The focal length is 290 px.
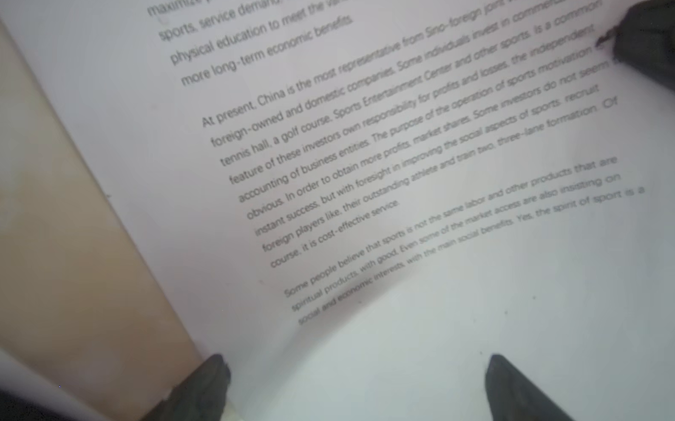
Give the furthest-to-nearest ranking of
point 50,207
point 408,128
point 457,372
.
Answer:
point 457,372
point 408,128
point 50,207

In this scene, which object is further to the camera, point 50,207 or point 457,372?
point 457,372

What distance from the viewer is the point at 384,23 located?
0.328ft

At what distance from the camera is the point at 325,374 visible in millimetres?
122

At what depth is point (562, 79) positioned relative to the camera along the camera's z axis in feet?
0.353

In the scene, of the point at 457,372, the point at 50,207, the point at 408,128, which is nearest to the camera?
the point at 50,207

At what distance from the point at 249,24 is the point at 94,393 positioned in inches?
4.48

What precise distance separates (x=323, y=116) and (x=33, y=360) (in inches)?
4.09

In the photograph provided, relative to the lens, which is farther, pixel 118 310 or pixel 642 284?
pixel 642 284

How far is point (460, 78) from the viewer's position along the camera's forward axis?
0.106 metres

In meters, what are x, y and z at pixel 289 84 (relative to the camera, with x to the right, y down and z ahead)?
(-0.017, -0.041, 0.101)

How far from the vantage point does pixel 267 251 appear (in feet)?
0.363

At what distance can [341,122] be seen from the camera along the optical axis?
105 mm

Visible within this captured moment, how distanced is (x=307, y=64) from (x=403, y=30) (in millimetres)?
36

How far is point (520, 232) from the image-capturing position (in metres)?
0.122

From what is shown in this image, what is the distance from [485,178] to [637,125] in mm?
63

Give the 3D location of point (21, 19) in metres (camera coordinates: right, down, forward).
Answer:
(-0.085, -0.048, 0.082)

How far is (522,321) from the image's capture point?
0.426 ft

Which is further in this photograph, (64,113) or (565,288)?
(565,288)

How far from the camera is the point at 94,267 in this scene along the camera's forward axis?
0.287ft

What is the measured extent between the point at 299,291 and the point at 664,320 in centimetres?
18.0

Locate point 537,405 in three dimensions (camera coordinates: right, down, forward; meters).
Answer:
(0.049, 0.044, 0.067)

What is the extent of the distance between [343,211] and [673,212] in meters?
0.151
